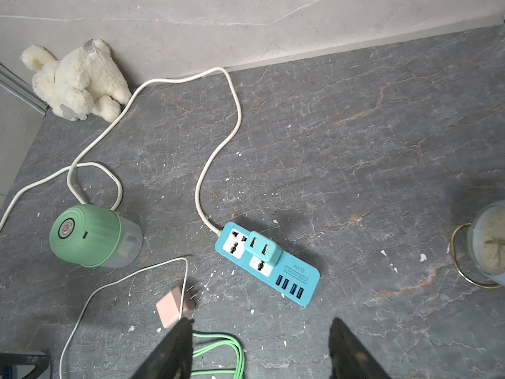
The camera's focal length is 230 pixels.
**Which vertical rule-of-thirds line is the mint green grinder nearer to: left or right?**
left

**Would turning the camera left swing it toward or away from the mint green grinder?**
toward

